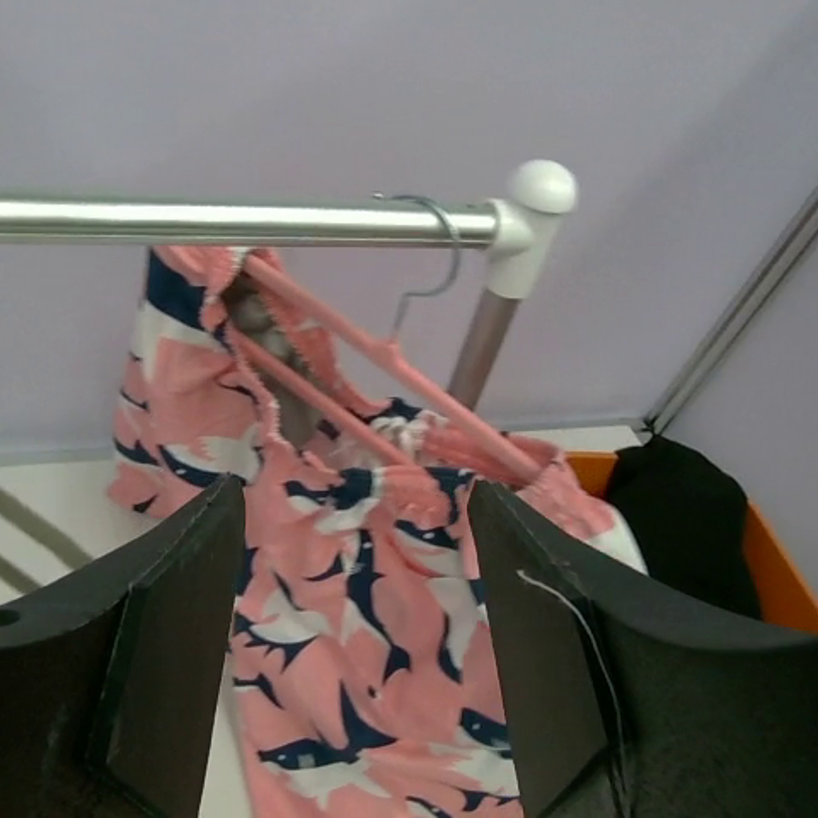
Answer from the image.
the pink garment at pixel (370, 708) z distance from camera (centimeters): 47.6
